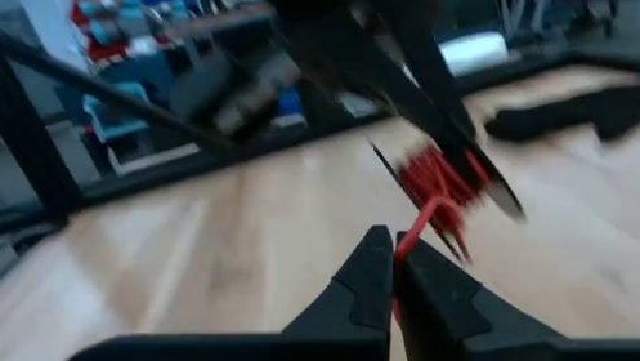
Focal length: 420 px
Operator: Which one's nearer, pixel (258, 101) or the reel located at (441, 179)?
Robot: the reel located at (441, 179)
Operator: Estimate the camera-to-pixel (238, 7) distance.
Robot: ~217.2cm
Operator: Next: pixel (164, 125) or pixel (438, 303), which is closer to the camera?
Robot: pixel (438, 303)
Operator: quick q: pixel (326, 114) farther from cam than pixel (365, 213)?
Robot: yes
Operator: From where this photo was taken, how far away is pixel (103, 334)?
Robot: ~29.8cm
